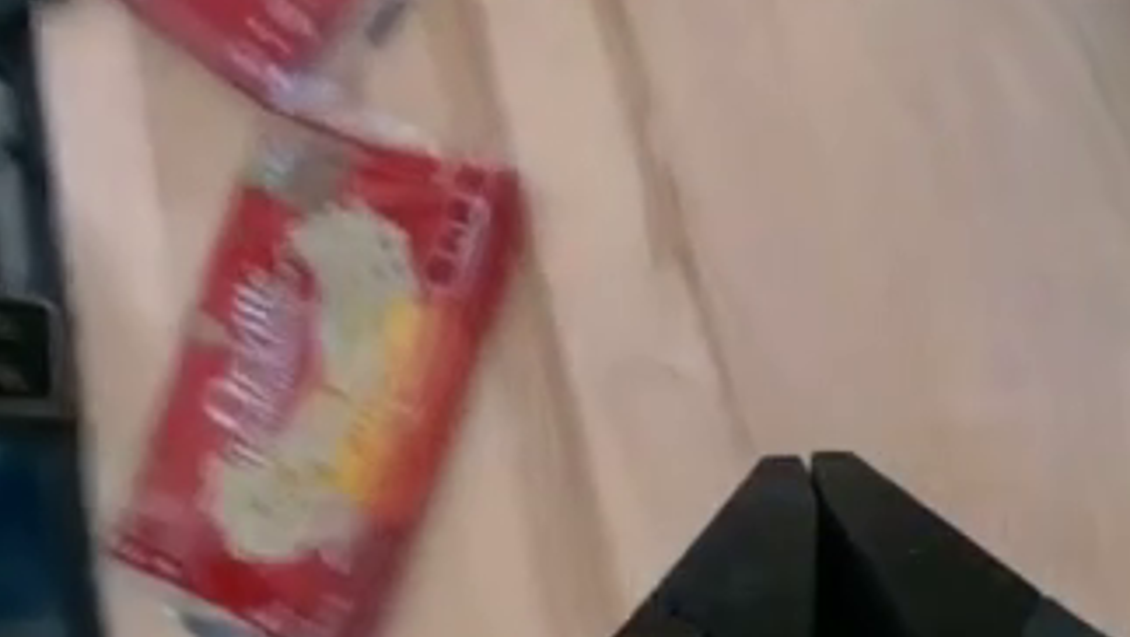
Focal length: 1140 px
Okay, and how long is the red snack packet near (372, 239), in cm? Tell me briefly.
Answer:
The maximum extent of the red snack packet near (372, 239) is roughly 16 centimeters.
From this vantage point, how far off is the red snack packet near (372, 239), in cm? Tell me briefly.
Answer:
The distance from the camera to the red snack packet near (372, 239) is 36 centimeters.
